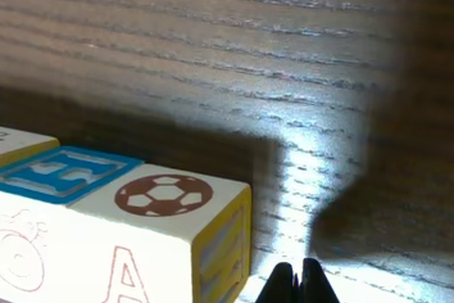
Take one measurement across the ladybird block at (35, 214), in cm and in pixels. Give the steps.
Real span ≈ 4.0 cm
Edge pixels: (1, 297), (63, 146)
Span in the image = sqrt((63 - 1)^2 + (297 - 146)^2) = 163 px
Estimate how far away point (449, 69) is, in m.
0.08
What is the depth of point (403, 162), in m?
0.09
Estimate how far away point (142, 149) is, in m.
0.11
